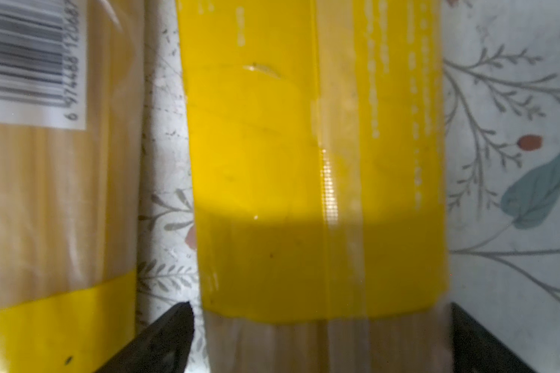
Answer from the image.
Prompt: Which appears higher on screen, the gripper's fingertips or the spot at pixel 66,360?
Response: the gripper's fingertips

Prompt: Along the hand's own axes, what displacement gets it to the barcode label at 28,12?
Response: 0.077 m left / 0.094 m up / 0.019 m forward

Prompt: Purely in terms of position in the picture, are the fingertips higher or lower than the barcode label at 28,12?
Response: lower

